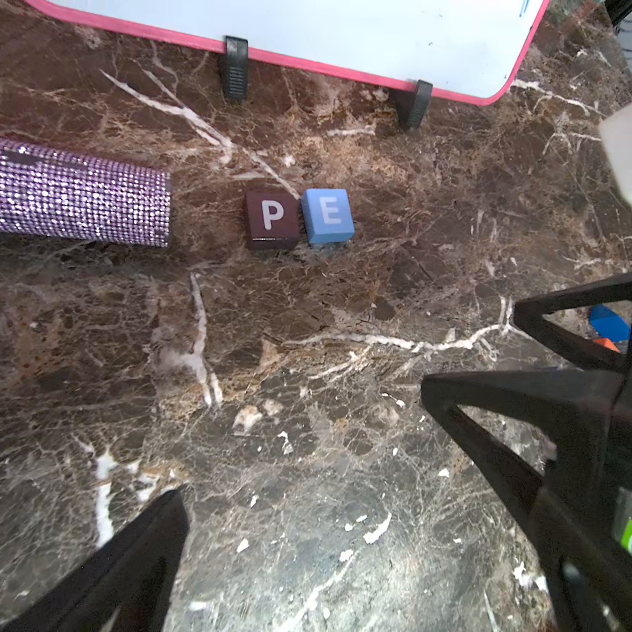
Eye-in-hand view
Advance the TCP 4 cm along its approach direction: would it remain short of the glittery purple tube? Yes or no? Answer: Yes.
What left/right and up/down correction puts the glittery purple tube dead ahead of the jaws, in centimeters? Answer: Move 14.2 cm left and 6.3 cm up.
